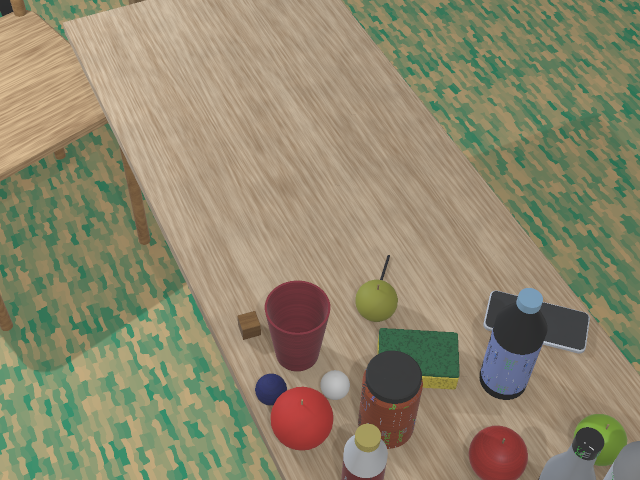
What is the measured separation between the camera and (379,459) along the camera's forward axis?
1093 millimetres

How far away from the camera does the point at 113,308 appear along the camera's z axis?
215.2 cm

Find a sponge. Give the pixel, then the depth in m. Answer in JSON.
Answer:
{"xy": [427, 352], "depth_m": 1.274}

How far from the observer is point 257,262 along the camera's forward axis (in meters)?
1.412

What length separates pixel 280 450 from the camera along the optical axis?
3.998 ft

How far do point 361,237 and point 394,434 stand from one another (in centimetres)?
36.3

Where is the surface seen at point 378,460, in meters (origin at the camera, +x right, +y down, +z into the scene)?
(0.069, 0.259, 1.093)

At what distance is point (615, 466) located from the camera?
42.08 inches

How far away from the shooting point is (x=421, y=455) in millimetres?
1218

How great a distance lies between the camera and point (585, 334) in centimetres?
133.3

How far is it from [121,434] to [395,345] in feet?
2.920

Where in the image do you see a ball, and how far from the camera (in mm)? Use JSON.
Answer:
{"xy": [335, 385], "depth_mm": 1239}

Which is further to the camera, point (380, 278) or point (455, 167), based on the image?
point (455, 167)

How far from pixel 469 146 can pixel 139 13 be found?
1.057 m

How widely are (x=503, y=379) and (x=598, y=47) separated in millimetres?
1818

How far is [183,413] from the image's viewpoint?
6.518ft

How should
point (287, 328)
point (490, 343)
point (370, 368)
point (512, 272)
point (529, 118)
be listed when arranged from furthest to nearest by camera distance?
point (529, 118) → point (512, 272) → point (287, 328) → point (490, 343) → point (370, 368)

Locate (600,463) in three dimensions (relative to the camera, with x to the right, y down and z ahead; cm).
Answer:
(35.7, 28.4, 118.4)

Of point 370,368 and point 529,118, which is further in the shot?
point 529,118
